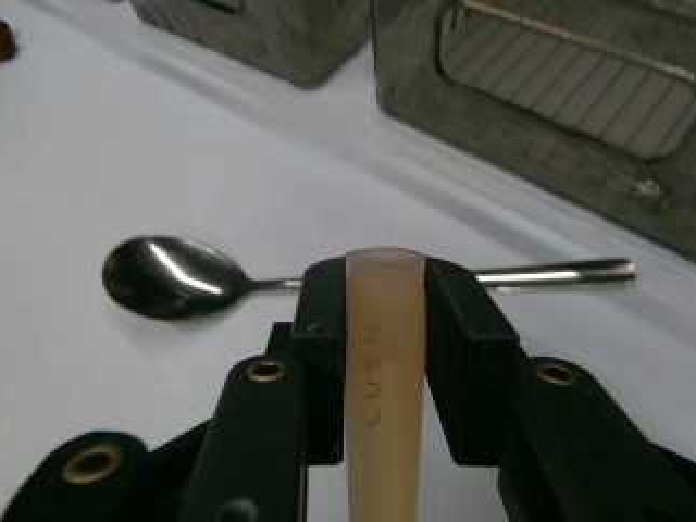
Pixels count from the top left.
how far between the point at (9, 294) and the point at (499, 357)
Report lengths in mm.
201 mm
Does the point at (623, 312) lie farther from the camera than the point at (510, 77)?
No
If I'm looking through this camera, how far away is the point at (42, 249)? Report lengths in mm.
201 mm
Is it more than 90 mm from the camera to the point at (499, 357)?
No
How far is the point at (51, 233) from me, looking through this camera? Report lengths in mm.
205 mm
